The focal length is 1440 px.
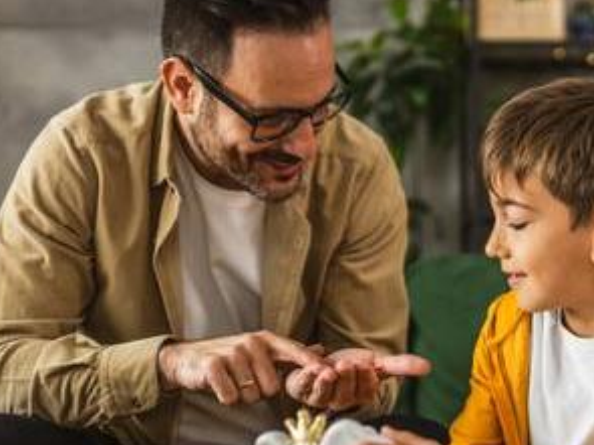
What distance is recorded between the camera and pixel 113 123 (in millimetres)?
1970

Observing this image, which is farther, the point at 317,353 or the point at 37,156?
the point at 37,156

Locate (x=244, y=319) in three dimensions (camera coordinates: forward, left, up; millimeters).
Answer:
(2003, 72, -134)

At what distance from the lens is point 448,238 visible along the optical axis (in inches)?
184

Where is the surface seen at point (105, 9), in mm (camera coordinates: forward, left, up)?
(4718, 613, 687)

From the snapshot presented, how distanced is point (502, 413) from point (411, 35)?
2898 mm

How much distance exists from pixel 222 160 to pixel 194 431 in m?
0.39

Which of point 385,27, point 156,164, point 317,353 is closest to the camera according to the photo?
point 317,353

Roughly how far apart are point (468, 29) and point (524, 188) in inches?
115

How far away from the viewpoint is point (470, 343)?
279cm

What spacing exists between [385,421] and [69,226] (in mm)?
484

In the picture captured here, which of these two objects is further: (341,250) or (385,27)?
(385,27)

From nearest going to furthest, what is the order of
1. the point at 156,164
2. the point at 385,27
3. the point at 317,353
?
the point at 317,353, the point at 156,164, the point at 385,27

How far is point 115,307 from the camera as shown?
1910 millimetres

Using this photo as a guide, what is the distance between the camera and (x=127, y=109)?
6.56 ft

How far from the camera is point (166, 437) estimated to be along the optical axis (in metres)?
1.89

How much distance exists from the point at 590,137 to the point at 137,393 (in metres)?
0.59

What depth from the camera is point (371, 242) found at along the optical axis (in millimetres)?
2030

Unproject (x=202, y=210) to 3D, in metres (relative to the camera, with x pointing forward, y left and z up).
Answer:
(2.00, 0.13, 0.02)

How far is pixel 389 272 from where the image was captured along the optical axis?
2025 mm

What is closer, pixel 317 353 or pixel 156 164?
pixel 317 353

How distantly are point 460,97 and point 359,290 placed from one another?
2.64m

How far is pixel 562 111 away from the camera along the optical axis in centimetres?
161
